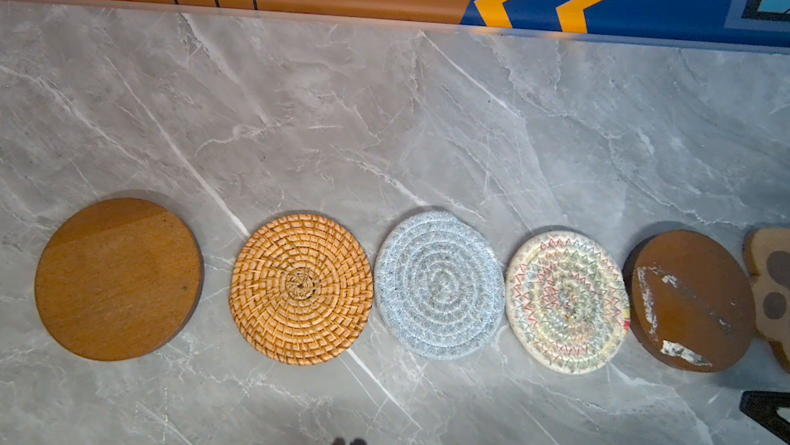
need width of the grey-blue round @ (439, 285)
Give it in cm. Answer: Just about 10.3 cm.
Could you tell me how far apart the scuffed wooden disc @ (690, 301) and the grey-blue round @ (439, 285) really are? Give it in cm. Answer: Roughly 20.8 cm in a straight line.
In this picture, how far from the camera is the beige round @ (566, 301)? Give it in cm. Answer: Looks like 27.8 cm.
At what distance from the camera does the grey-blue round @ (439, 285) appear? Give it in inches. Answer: The grey-blue round @ (439, 285) sits about 10.6 in away.
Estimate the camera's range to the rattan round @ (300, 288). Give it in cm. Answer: It's roughly 26.2 cm from the lens.
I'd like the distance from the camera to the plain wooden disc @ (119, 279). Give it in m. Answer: Looks like 0.246 m.
